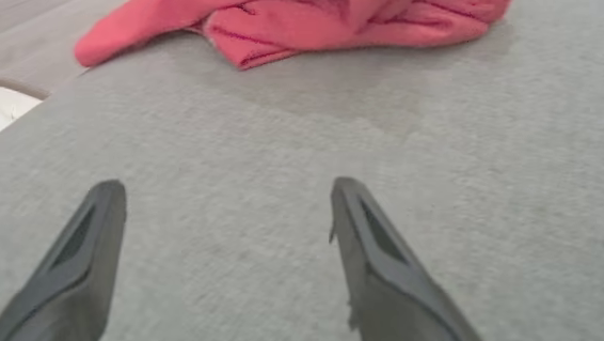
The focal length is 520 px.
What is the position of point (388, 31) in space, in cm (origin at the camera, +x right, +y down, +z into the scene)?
(4.4, -7.1, 27.4)

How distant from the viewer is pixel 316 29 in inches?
10.89

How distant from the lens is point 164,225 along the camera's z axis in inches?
7.78

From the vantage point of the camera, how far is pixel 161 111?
251 millimetres

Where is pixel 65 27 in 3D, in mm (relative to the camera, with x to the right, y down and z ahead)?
(-523, -319, 1096)

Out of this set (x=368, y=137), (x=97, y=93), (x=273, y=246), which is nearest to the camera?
(x=273, y=246)

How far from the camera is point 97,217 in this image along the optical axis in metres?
0.09

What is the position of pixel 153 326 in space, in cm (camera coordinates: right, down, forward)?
(-4.9, 5.2, 16.9)

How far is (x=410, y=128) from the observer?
23.9cm

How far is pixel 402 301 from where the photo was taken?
0.263ft

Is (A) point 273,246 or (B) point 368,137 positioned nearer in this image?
(A) point 273,246

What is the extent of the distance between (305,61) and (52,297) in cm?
22.5

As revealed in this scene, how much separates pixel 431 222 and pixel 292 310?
0.206 ft

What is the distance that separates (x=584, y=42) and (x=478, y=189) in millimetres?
144

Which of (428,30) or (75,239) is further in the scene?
(428,30)

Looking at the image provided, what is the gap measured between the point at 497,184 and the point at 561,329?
61mm

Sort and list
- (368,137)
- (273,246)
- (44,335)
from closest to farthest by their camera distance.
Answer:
1. (44,335)
2. (273,246)
3. (368,137)

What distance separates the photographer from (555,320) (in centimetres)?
17.5

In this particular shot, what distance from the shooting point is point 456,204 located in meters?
0.21

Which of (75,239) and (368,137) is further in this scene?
(368,137)

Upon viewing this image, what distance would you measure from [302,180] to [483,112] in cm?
9.2

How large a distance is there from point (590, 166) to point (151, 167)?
0.587 ft

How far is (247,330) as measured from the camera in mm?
168
